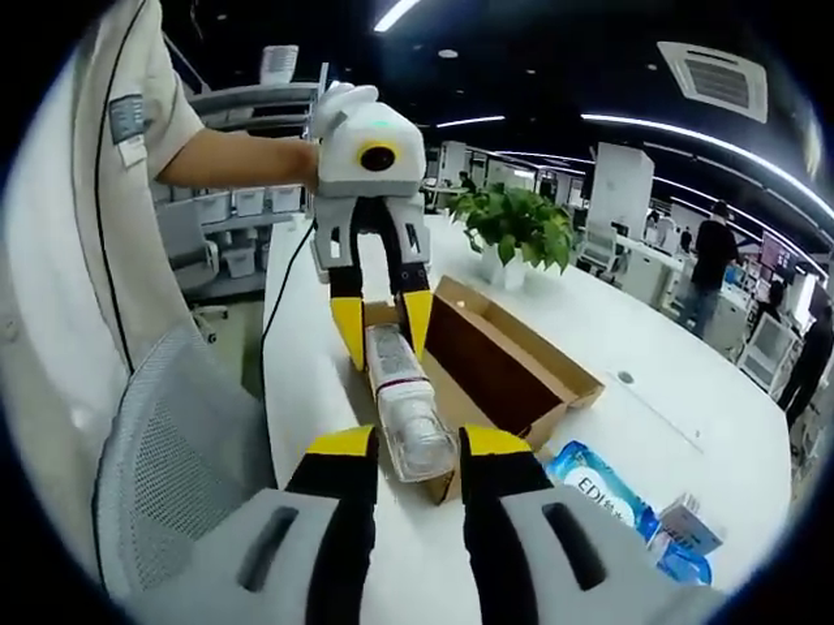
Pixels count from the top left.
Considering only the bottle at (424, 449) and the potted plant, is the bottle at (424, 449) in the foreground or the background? The foreground.
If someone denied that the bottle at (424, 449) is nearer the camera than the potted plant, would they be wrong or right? Wrong.
